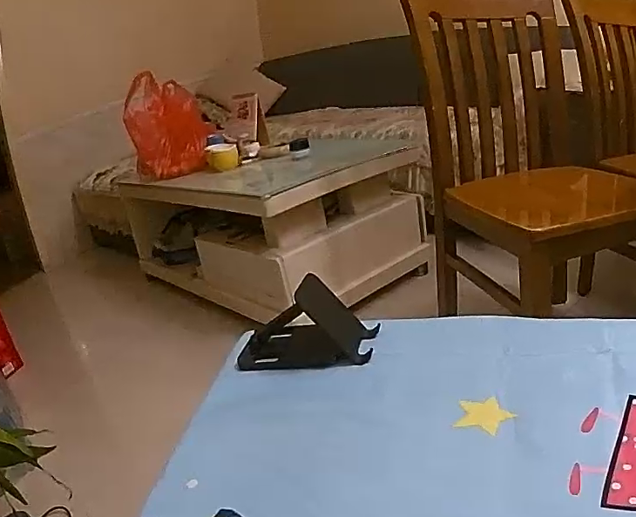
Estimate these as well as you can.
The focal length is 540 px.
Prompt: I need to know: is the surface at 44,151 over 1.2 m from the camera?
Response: yes

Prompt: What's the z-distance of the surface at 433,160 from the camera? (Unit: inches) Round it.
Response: about 47 in

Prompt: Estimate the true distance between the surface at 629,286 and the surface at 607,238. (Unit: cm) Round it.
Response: about 69 cm

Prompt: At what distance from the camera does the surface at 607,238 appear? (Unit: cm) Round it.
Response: about 89 cm

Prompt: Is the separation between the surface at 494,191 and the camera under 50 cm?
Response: no

